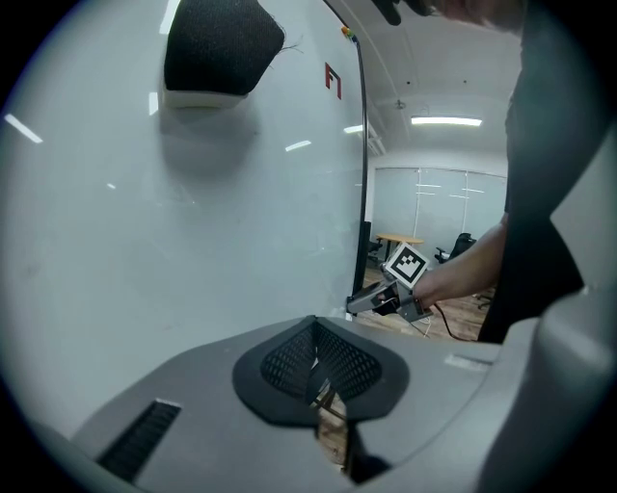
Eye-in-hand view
Say the depth of the surface at (347, 335).
Answer:
77 mm
Taking 300 mm as the threshold, is the surface at (247, 300) beyond it from the camera?
Answer:
No
Say how far the surface at (280, 189) is from the surface at (234, 177).
Answer:
47 mm
What is the distance between the camera and the surface at (337, 202)?
Answer:
229 mm
